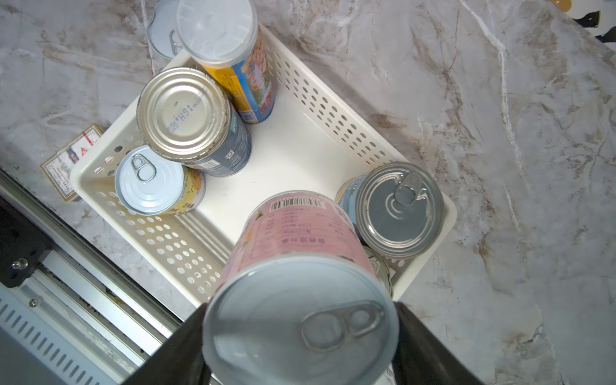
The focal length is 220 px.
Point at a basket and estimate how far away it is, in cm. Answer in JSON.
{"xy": [184, 243], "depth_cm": 27.9}
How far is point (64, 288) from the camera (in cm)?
29.5
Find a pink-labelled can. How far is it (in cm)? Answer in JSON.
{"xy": [300, 321], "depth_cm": 8.2}
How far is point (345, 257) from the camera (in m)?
0.077
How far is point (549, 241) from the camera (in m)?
0.321
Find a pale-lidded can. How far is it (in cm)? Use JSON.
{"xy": [189, 122], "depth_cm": 20.1}
